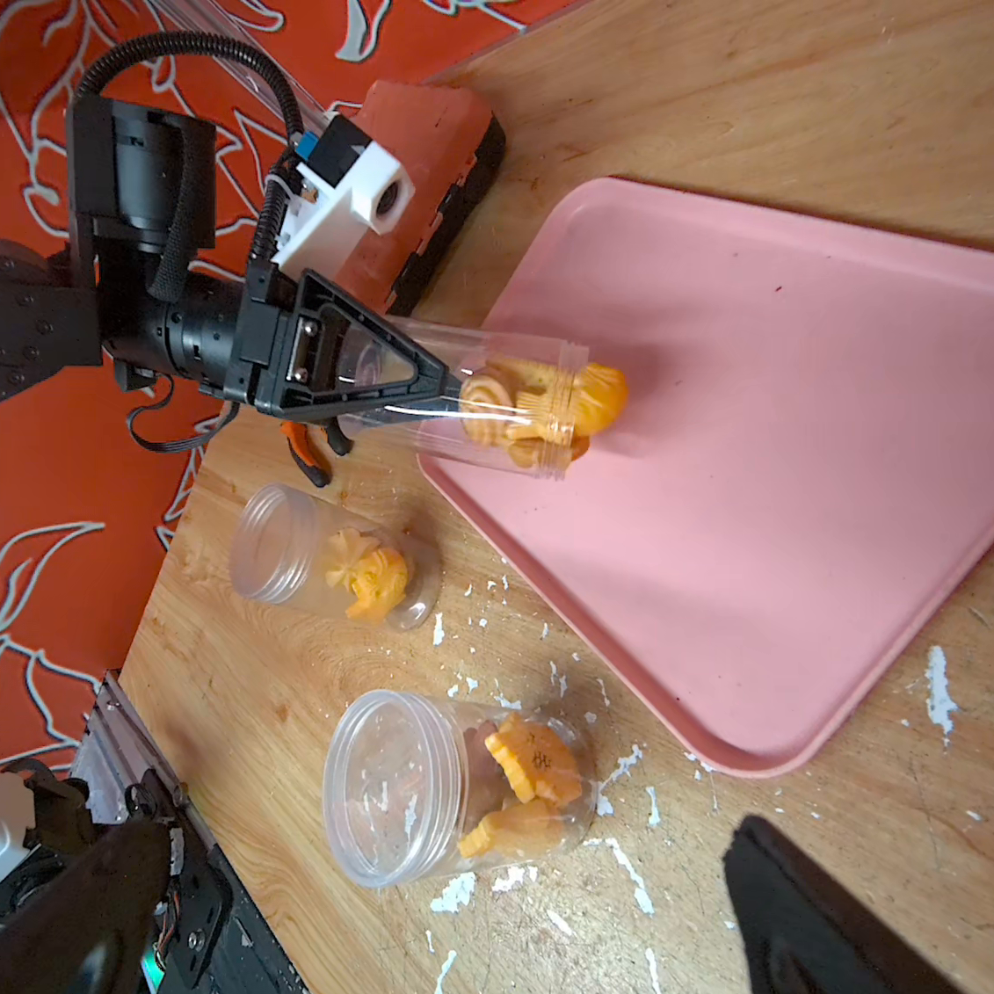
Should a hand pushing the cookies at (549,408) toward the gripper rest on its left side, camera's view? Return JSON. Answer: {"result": "no"}
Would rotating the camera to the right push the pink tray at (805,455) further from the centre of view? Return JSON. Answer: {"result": "no"}
